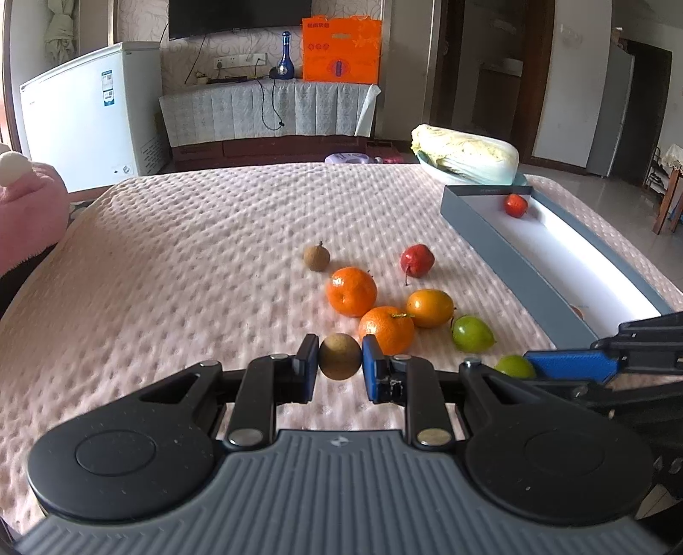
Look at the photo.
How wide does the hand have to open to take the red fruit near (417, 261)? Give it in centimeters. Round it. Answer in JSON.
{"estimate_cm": 3}
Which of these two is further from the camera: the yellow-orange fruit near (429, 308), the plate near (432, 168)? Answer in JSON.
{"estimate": "plate"}
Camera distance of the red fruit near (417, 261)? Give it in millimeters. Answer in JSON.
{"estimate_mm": 292}
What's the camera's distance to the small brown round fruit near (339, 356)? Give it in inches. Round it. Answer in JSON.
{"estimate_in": 5}
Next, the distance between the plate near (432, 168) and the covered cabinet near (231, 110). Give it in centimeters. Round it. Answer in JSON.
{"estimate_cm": 148}
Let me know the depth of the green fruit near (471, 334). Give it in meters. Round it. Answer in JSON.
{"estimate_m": 0.22}
